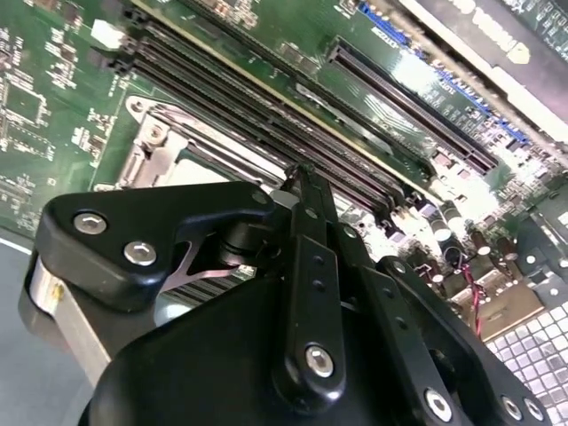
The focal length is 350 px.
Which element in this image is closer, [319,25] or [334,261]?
[334,261]

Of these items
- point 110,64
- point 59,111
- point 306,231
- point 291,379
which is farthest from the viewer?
point 59,111

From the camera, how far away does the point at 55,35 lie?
5.60 inches

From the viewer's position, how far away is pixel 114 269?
0.069 m

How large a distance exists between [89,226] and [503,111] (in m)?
0.095

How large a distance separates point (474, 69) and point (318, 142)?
88 millimetres

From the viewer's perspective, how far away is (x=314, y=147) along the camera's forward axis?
0.164 metres

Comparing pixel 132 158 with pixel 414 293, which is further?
pixel 132 158

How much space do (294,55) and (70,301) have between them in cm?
11.8

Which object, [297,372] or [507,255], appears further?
[507,255]

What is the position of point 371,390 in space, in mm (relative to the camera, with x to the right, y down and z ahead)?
(18, 37, 72)

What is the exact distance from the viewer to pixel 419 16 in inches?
2.73

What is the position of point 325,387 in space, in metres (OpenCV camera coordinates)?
(0.007, 0.031, 0.061)

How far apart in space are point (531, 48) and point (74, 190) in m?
0.203

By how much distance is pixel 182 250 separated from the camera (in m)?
0.098

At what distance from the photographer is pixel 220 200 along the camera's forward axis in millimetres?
105

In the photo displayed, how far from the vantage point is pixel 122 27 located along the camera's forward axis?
0.413ft

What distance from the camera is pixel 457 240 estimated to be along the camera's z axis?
0.630 feet

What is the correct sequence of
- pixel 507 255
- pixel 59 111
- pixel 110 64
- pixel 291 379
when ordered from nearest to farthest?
pixel 291 379 < pixel 110 64 < pixel 59 111 < pixel 507 255

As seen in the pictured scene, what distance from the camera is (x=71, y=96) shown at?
15.7 cm

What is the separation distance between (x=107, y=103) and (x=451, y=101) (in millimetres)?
151

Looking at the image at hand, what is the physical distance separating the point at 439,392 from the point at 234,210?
2.67 inches

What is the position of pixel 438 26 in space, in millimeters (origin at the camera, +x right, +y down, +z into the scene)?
(31, -37, 70)
